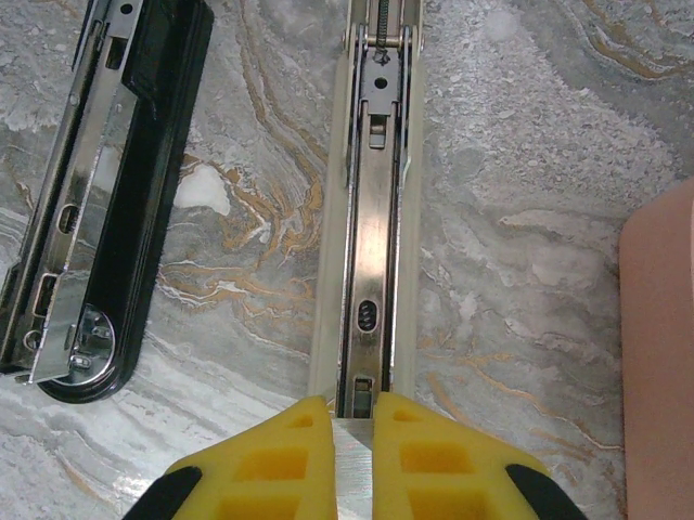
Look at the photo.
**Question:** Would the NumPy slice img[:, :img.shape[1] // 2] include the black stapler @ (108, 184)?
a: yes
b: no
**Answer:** a

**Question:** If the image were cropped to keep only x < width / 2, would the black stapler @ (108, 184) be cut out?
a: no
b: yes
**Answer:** a

